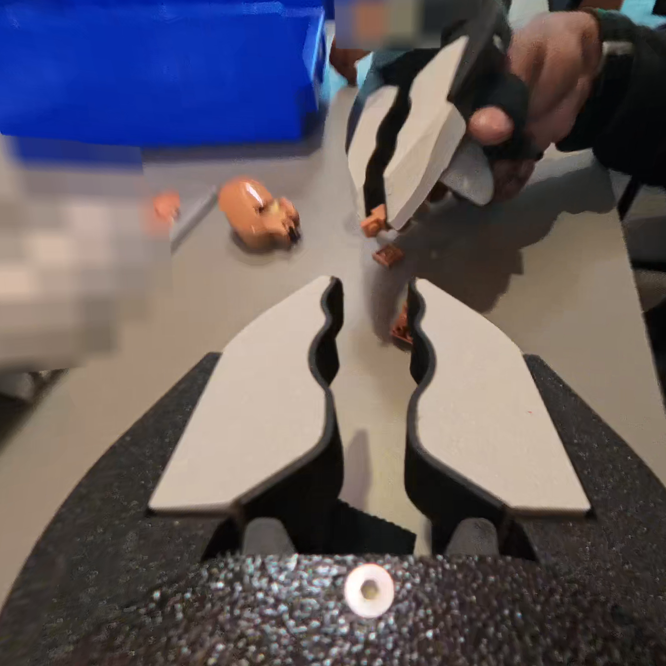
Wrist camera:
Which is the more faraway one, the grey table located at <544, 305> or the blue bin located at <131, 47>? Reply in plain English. Between the grey table located at <544, 305> and the blue bin located at <131, 47>, the more distant from the lens is the blue bin.
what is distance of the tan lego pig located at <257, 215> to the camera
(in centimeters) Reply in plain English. The tan lego pig located at <257, 215> has a depth from the camera of 26.6 centimeters.
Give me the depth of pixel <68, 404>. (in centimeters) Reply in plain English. From the lens, pixel <68, 404> is about 22.4 centimeters away.
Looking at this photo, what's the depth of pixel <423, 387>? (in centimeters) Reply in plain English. The z-distance from the camera to pixel <423, 387> is 8.4 centimeters.
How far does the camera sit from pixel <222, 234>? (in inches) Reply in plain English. Pixel <222, 234> appears at a camera distance of 11.7 inches.
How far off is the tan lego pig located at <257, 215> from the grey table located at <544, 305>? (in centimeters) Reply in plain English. Measured point to point, the grey table located at <544, 305> and the tan lego pig located at <257, 215> are 18.9 centimeters apart.
